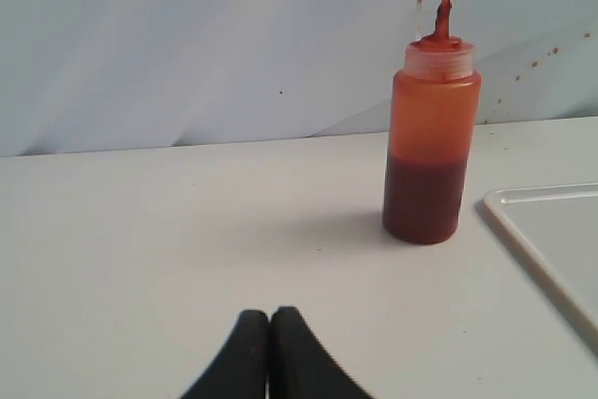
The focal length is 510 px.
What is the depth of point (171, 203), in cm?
54.8
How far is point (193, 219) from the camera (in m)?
0.517
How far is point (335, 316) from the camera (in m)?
0.384
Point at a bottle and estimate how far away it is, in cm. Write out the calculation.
Pixel: (432, 130)
Endpoints: (391, 117), (472, 127)
Size in the image = sqrt((472 - 391)^2 + (127 - 117)^2) = 82 px
Actual size: about 6.4 cm
Distance = focal length * actual size / size in the image = 510 * 6.4 / 82 = 39.8 cm
